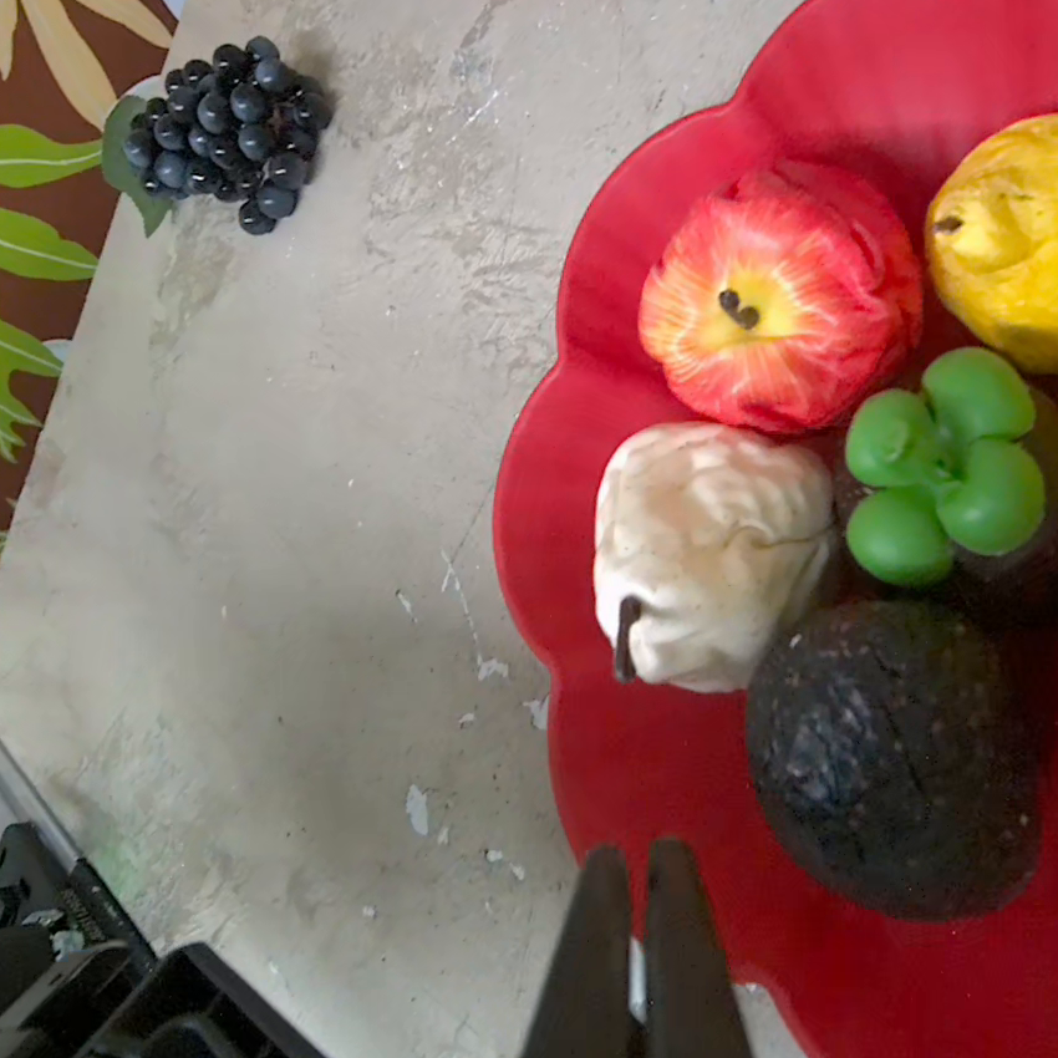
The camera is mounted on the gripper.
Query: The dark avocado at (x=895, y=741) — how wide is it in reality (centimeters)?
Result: 5.5 cm.
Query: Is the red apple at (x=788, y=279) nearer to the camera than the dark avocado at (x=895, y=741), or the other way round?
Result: The dark avocado.
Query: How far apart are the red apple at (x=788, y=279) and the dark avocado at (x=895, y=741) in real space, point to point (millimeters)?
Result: 96 mm.
